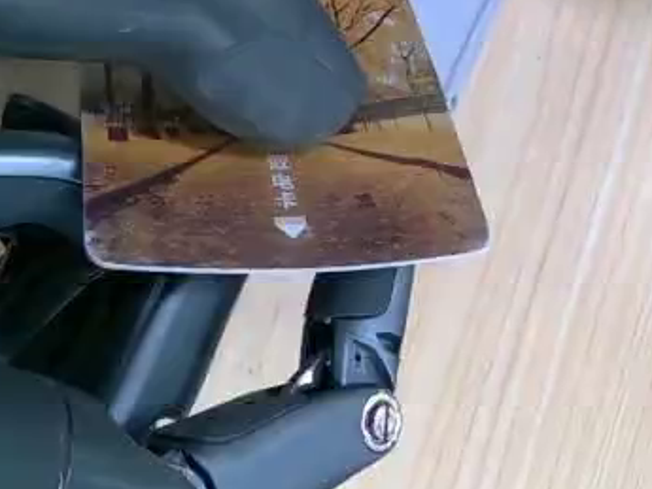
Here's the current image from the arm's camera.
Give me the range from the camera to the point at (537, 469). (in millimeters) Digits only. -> 252
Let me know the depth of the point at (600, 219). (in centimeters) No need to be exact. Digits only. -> 26
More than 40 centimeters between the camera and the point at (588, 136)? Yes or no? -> No
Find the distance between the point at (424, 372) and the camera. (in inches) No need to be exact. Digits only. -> 9
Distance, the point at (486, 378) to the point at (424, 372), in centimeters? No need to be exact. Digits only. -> 2
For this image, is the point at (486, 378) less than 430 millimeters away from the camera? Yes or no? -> Yes
